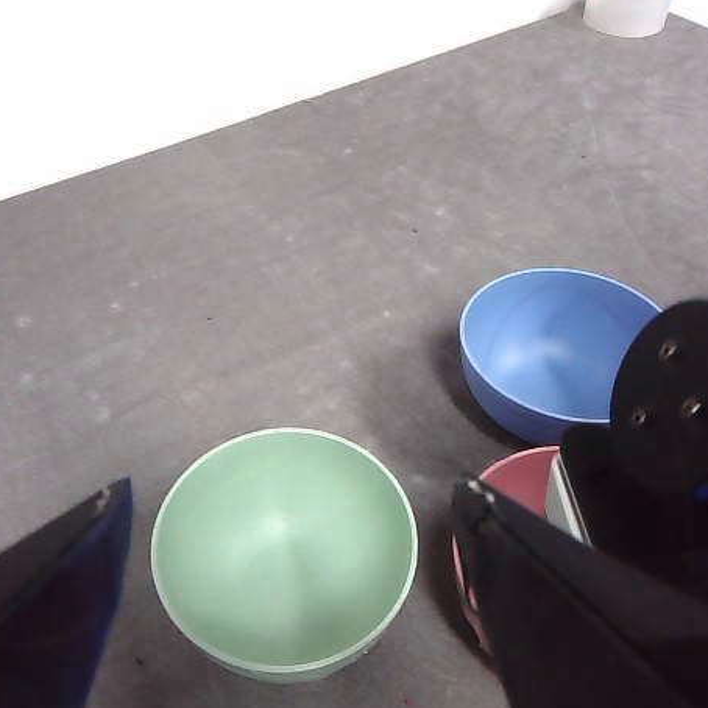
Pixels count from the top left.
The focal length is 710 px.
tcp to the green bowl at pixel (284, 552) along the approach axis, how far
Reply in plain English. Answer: About 26.7 cm, forward only.
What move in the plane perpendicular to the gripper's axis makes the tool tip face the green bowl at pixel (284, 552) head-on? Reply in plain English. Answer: Adjust 0.6 cm left and 20.6 cm down.
